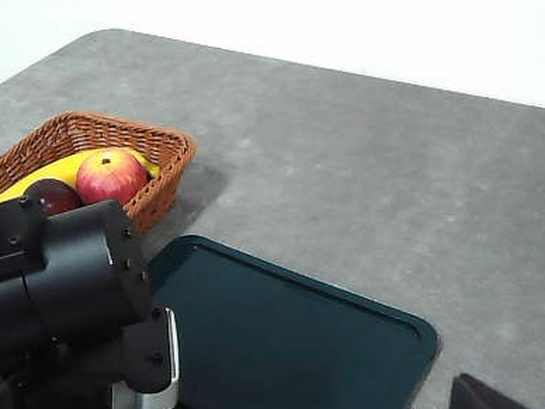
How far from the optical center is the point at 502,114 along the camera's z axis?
0.757 metres

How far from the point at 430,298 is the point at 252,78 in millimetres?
449

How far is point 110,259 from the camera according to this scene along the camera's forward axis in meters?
0.280

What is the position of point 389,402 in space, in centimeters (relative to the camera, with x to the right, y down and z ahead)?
(8.5, 14.5, 46.1)

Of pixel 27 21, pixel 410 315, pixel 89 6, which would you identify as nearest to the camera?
pixel 410 315

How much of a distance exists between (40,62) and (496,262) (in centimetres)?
73.3

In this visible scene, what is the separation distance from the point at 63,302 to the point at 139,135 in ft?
1.369

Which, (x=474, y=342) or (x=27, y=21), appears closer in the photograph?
(x=474, y=342)

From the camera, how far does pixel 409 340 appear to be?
1.653 ft

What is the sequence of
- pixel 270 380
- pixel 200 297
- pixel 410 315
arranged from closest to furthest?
pixel 270 380
pixel 410 315
pixel 200 297

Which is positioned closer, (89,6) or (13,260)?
(13,260)

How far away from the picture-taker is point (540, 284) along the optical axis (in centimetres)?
54.9

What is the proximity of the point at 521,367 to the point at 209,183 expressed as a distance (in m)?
0.362

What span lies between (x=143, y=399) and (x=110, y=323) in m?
0.063

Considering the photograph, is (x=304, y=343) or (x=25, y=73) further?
(x=25, y=73)

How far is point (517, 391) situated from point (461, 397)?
0.392 metres

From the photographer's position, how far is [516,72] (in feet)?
2.503

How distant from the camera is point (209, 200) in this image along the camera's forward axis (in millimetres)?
671

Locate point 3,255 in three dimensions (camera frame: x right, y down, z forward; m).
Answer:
(-0.117, 0.022, 0.268)

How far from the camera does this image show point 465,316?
20.68 inches

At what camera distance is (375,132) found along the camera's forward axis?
2.454 feet

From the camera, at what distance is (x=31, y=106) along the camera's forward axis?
2.838ft

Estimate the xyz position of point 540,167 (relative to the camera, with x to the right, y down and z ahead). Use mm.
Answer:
(273, -36, 675)
